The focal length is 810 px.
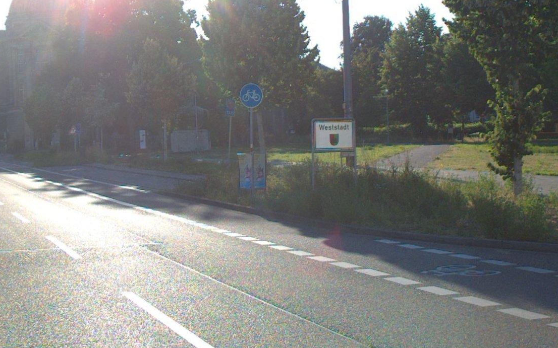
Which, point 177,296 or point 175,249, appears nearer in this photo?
point 177,296

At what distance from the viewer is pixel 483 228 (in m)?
13.6

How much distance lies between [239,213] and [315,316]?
458 inches

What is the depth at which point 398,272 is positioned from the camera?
10.1m

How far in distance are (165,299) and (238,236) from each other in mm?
5714

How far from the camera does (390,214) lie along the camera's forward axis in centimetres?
1563

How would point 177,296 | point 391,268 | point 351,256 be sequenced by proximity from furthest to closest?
point 351,256 > point 391,268 > point 177,296

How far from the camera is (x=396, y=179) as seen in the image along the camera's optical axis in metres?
19.0

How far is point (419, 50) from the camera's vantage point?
7890 cm

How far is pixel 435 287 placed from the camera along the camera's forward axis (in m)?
9.06

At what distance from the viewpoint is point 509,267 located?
1042 centimetres

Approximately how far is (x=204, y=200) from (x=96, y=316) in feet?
48.9

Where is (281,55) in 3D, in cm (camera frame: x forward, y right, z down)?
(2762, 7, -386)

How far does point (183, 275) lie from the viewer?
10027 millimetres

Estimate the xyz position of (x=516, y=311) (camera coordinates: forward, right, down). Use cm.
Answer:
(768, 221, 122)

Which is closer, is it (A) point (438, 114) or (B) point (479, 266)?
(B) point (479, 266)

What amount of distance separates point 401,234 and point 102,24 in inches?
2523

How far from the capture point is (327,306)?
8.01m

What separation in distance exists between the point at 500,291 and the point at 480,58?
872 cm

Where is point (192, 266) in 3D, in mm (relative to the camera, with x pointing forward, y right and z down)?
(10660, -1126, 1146)

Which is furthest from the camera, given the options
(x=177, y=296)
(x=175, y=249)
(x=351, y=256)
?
(x=175, y=249)

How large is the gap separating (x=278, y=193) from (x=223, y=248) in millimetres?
6509

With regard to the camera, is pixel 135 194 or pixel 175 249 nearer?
pixel 175 249
